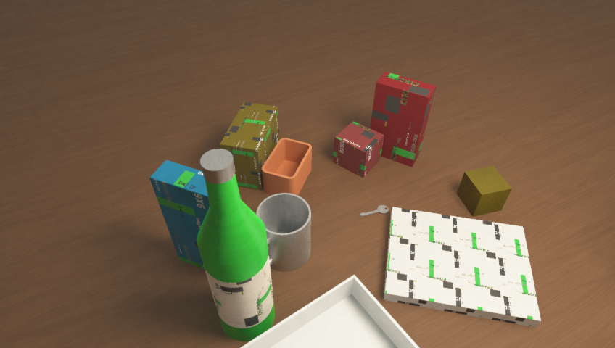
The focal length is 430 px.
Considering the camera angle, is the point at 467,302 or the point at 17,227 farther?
the point at 17,227

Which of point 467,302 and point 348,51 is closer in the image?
point 467,302

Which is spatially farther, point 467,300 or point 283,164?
point 283,164

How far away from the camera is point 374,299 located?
22.69 inches

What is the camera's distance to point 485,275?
0.632m

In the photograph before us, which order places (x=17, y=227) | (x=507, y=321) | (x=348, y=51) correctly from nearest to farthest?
(x=507, y=321) < (x=17, y=227) < (x=348, y=51)

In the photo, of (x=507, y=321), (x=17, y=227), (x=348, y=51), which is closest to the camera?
(x=507, y=321)

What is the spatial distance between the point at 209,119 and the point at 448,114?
0.517 metres

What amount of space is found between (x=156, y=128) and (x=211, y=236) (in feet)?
1.749

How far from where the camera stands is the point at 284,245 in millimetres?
612

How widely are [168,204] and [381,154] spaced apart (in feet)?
1.375

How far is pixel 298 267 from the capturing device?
0.663 m

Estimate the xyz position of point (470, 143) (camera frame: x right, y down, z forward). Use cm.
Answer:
(32.8, -6.1, 87.2)

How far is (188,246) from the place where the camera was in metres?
0.632

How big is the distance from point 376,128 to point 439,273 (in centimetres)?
29.5

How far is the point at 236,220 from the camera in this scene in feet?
1.434

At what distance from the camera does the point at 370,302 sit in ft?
1.931

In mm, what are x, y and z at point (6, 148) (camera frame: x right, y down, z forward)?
(-598, -50, 858)

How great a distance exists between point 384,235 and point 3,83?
953mm

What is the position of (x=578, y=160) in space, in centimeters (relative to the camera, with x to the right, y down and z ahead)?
(52.5, -2.6, 83.8)

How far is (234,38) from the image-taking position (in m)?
1.179

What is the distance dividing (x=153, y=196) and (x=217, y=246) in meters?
0.374

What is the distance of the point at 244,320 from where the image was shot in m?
0.540
